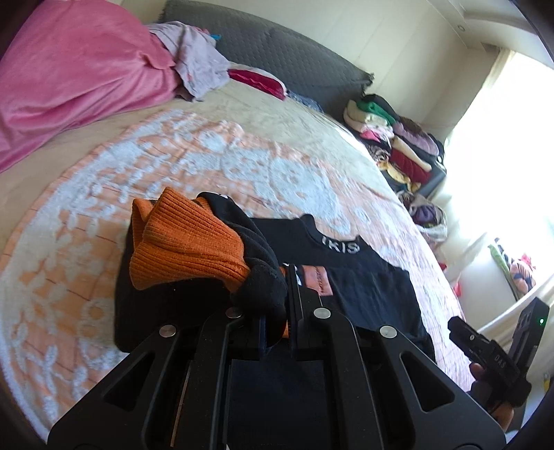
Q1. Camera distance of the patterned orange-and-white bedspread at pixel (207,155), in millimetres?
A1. 389 millimetres

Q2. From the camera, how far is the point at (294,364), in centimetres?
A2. 17.6 centimetres

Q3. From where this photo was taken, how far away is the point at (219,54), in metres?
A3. 1.098 metres

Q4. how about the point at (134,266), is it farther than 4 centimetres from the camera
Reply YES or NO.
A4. YES

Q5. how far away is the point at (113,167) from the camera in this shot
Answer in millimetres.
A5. 250 millimetres

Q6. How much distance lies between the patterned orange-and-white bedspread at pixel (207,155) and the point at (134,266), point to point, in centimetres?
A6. 35.1 centimetres

